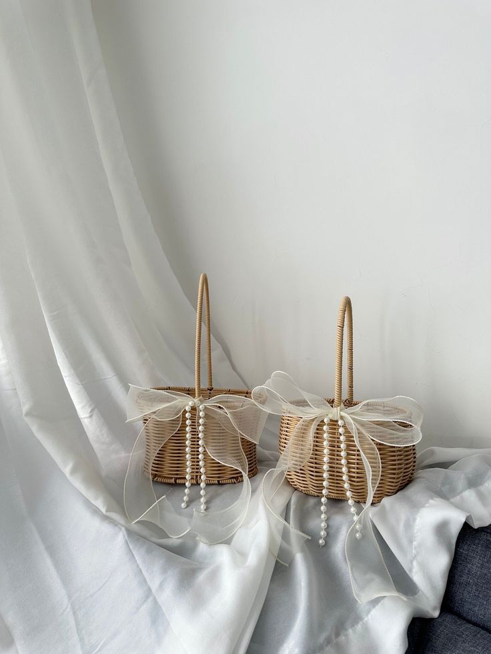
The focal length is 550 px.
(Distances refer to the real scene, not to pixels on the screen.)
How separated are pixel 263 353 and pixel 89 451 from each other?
566mm

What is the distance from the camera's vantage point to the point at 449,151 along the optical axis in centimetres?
120

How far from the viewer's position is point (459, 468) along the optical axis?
1111mm

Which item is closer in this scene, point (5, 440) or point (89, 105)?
point (5, 440)

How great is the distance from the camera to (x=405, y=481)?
43.1 inches

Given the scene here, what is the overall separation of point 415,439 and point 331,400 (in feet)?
0.76

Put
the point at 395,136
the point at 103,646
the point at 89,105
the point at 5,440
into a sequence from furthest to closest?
the point at 89,105 → the point at 395,136 → the point at 5,440 → the point at 103,646

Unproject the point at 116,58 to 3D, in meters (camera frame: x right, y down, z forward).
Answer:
(-0.39, -0.81, 1.65)

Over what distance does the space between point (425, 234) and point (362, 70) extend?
0.42 m

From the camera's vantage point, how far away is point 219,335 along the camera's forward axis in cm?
163

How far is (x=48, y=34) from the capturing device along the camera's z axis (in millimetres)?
1367

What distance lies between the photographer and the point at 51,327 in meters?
1.20

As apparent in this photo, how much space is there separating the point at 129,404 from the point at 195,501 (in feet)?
0.85

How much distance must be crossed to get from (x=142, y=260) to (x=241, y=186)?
0.35 meters

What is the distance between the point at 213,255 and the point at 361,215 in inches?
18.5

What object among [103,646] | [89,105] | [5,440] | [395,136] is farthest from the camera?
[89,105]

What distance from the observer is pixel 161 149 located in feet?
5.35

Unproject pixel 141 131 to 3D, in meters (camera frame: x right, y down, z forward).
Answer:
(-0.32, -0.59, 1.65)

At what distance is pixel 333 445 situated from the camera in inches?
42.0

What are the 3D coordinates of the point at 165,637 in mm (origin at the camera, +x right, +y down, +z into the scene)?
(-126, 488, 856)

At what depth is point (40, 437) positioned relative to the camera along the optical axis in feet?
3.56

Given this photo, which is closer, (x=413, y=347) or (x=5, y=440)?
(x=5, y=440)

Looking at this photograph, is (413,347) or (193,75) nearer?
(413,347)
